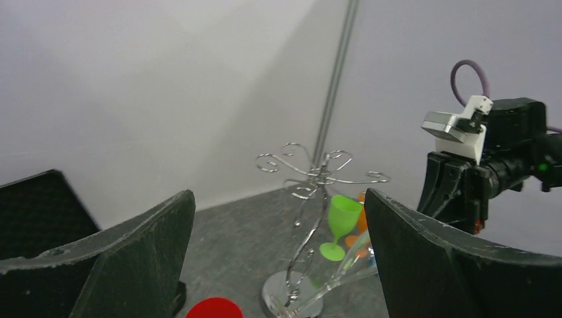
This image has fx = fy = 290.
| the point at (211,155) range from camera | 0.883 metres |
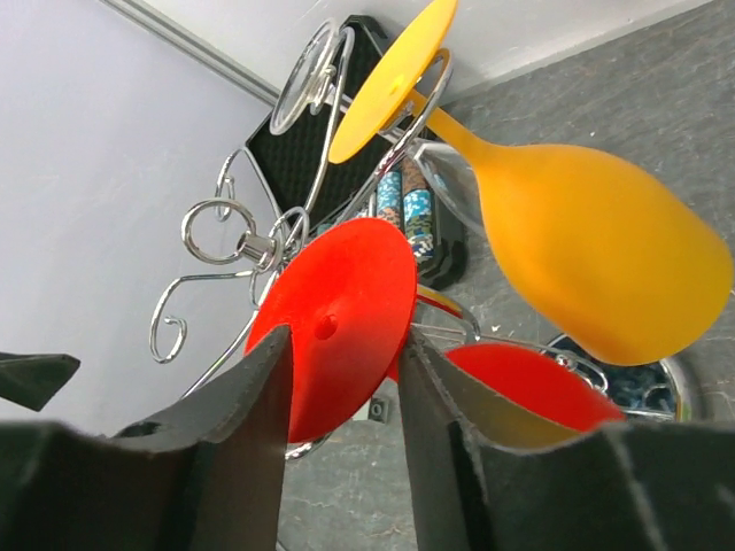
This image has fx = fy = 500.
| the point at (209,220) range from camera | 0.936 metres |
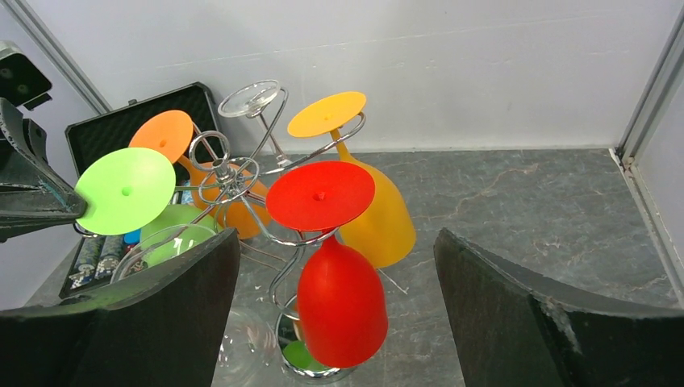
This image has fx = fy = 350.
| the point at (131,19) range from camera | 0.712 metres |
